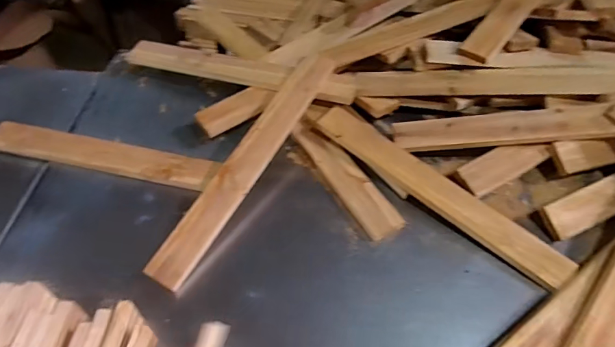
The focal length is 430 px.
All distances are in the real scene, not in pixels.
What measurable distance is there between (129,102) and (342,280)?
0.61m

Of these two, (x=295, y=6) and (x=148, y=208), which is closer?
(x=148, y=208)

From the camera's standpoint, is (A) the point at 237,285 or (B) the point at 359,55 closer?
(A) the point at 237,285

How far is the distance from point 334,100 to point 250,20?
451 mm

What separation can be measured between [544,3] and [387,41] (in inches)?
12.83

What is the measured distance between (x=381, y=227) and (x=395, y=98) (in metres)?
0.30

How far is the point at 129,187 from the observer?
77.0 cm

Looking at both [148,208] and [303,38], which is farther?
[303,38]

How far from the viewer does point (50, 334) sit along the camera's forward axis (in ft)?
1.86

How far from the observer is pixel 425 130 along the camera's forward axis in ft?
2.71

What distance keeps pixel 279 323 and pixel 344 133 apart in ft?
1.23

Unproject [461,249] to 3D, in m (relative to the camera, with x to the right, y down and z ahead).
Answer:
(0.255, 0.126, 0.706)

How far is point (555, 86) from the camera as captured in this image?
0.83 m

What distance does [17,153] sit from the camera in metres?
0.82

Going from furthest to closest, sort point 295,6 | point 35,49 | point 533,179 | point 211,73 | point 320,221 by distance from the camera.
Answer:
1. point 35,49
2. point 295,6
3. point 211,73
4. point 533,179
5. point 320,221

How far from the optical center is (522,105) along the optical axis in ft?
2.79

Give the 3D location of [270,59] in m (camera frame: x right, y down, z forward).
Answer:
(-0.079, -0.247, 0.927)

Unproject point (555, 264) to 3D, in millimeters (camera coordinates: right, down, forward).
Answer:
(390, 143, 673)

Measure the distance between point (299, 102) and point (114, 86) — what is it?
448mm

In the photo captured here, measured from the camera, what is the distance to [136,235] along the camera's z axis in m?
0.73

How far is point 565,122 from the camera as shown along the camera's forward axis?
0.81 metres

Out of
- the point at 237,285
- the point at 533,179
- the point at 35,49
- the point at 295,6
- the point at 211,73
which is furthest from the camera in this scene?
the point at 35,49

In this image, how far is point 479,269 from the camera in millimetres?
682
